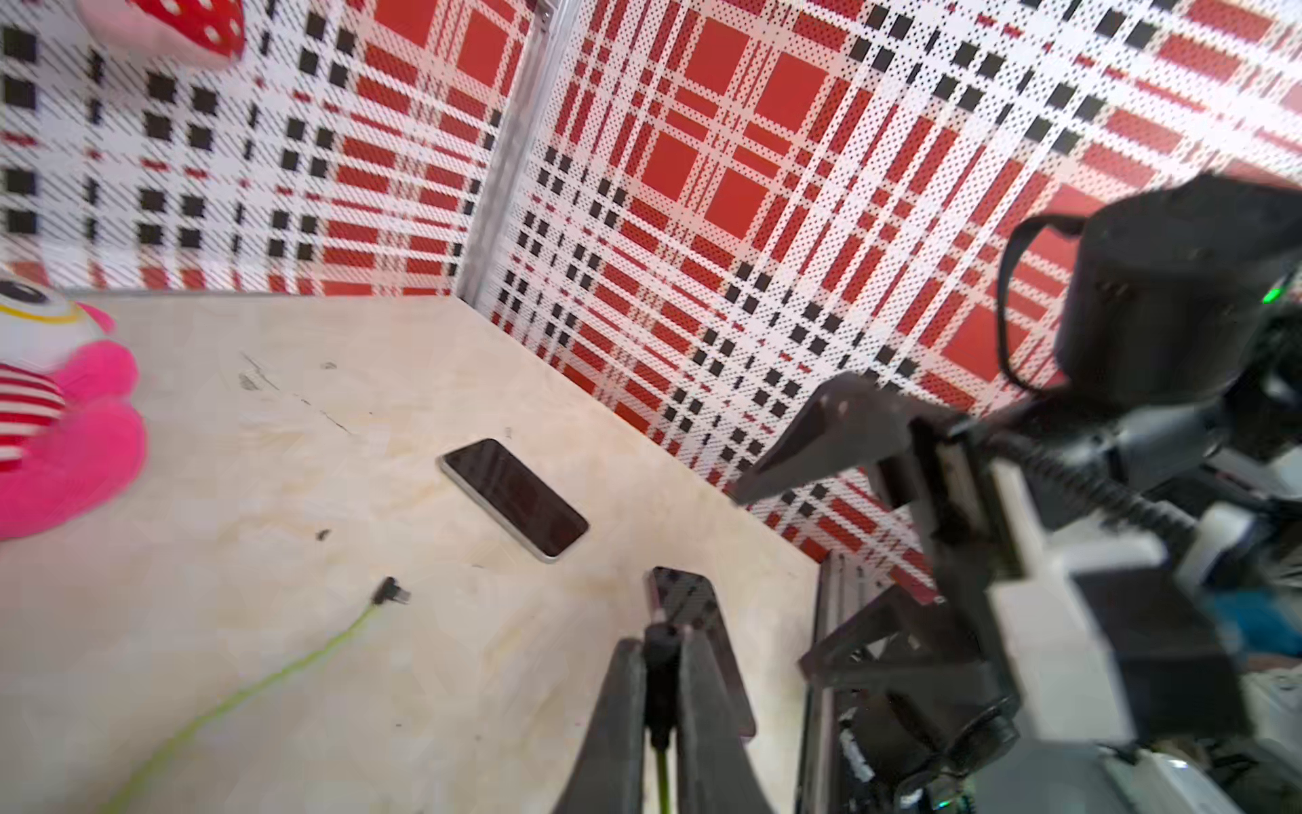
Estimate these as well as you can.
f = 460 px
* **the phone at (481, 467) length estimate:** 14.6cm
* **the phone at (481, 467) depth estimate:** 45.6cm
